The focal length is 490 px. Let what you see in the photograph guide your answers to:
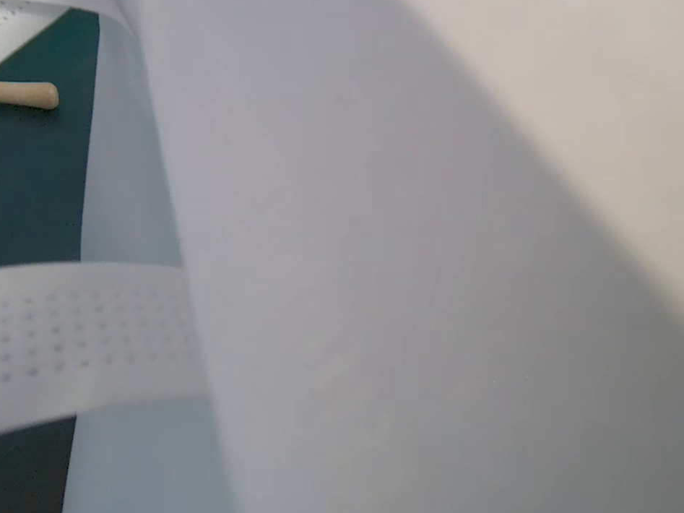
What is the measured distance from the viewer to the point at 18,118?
40.5cm

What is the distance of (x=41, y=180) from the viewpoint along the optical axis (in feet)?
1.22

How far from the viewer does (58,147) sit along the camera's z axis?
0.40 metres

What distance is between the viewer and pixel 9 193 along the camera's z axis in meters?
0.36
